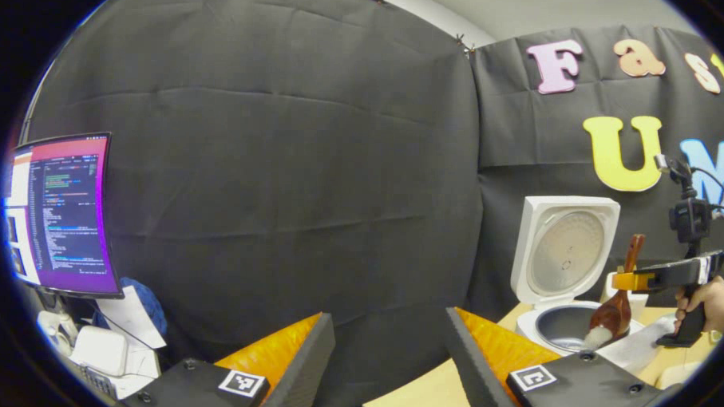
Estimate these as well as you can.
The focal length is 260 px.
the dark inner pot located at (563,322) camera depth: 39 centimetres
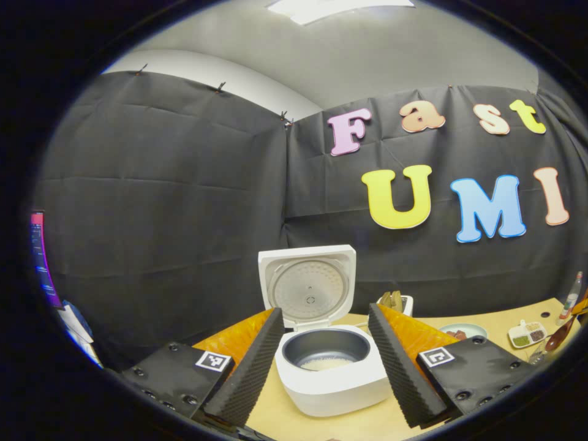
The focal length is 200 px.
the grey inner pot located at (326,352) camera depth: 47 centimetres
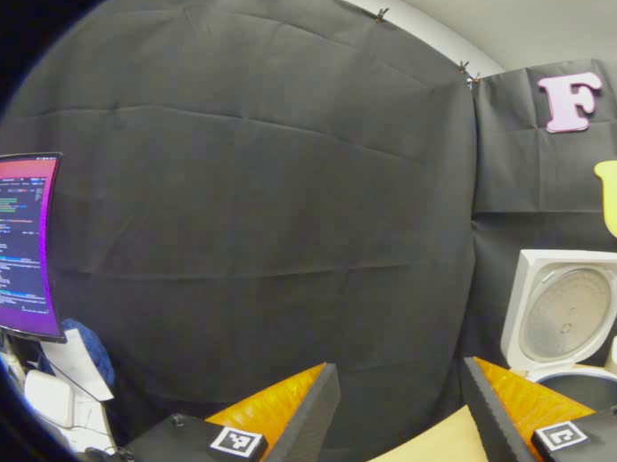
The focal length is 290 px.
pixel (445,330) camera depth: 100 centimetres
